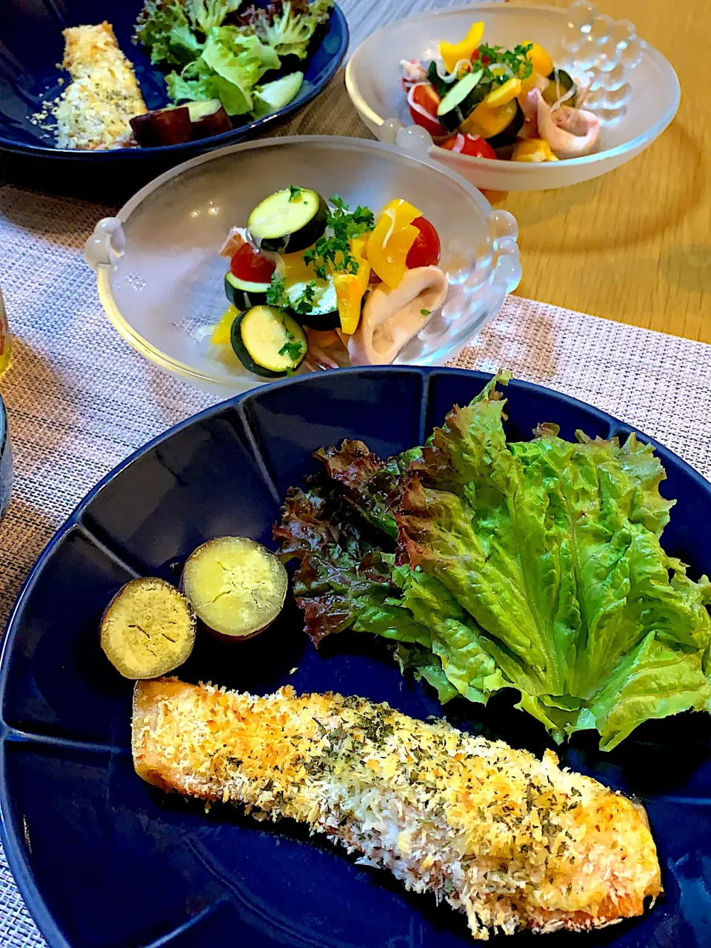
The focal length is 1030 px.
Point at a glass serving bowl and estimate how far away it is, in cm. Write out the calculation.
Pixel: (225, 192)
Endpoints: (92, 264), (517, 227)
Span in the image = √((517 − 92)² + (264 − 227)²) = 427 px
True span ≈ 17.5 cm
Depth = focal length × true span / span in the image = 1030 × 17.5 / 427 = 42.2 cm
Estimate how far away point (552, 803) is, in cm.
28.0
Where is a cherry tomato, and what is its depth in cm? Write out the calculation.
Pixel: (469, 146)
Endpoints: (443, 141), (495, 152)
Span in the image = √((495 − 443)² + (152 − 141)²) = 53 px
True span ≈ 2.4 cm
Depth = focal length × true span / span in the image = 1030 × 2.4 / 53 = 46.6 cm
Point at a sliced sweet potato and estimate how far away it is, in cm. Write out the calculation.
Pixel: (235, 586)
Endpoints: (192, 554), (276, 616)
Span in the image = √((276 − 192)² + (616 − 554)²) = 104 px
True span ≈ 3.2 cm
Depth = focal length × true span / span in the image = 1030 × 3.2 / 104 = 31.7 cm
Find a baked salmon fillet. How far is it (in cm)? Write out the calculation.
Pixel: (409, 800)
Endpoints: (135, 709), (659, 883)
Span in the image = √((659 − 135)² + (883 − 709)²) = 552 px
True span ≈ 15.3 cm
Depth = focal length × true span / span in the image = 1030 × 15.3 / 552 = 28.5 cm
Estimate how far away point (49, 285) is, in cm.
43.5
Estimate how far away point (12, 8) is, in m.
0.516
